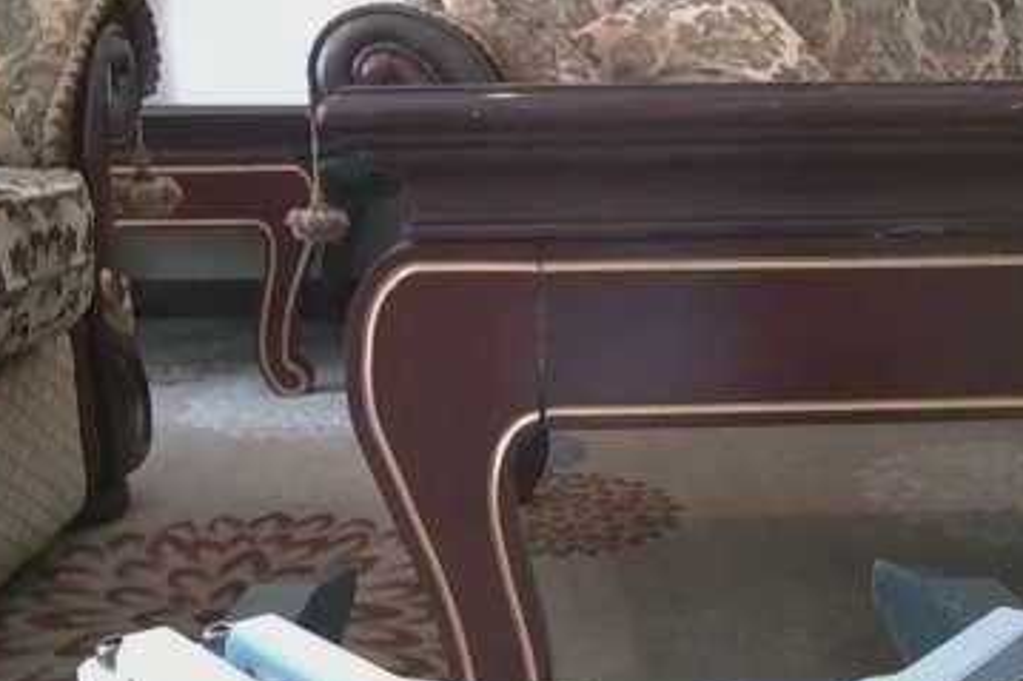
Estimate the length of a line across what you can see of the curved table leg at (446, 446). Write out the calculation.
Real span ~ 27.1 cm
Edges: (441, 254), (452, 667)
Span in pixels = sqrt((452 - 441)**2 + (667 - 254)**2) = 413 px
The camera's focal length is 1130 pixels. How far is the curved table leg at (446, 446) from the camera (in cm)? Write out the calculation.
Distance from the camera = focal length * real span / span in pixels = 1130 * 27.1 / 413 = 74.1 cm
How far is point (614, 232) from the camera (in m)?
0.671
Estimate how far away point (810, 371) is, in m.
0.697
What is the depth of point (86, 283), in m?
1.131
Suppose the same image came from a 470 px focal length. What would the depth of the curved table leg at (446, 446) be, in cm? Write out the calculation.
Distance from the camera = focal length * real span / span in pixels = 470 * 27.1 / 413 = 30.8 cm
